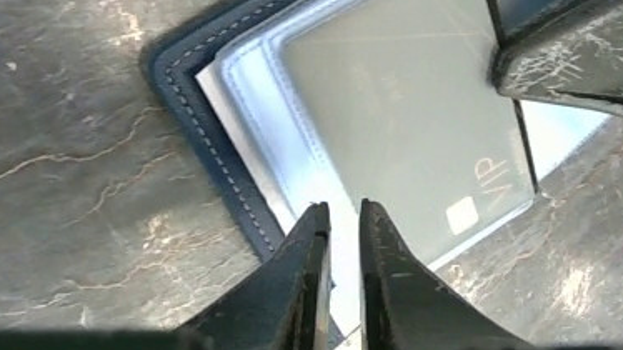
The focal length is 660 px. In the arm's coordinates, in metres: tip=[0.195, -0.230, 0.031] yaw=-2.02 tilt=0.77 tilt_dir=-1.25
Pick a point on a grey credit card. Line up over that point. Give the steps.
Grey credit card: at (417, 132)
Spot straight below the gripper: (309, 198)
Offset right in the picture ≈ 0.031 m
Offset up in the picture ≈ 0.013 m
Picture right, in the arm's axes = (cos(yaw), sin(yaw)) = (cos(-2.02), sin(-2.02)) = (-0.434, -0.901)
Picture up, in the arm's axes = (-sin(yaw), cos(yaw)) = (0.901, -0.434)
Move = offset right · picture right + offset up · picture up = 0.031 · (-0.434, -0.901) + 0.013 · (0.901, -0.434) = (-0.002, -0.034) m
New position = tip + move = (0.195, -0.230) + (-0.002, -0.034) = (0.193, -0.264) m
Length of the move = √((-0.002)² + (-0.034)²) = 0.034 m
Lined up already (within 0.02 m)? 0.034 ≥ 0.02, so no
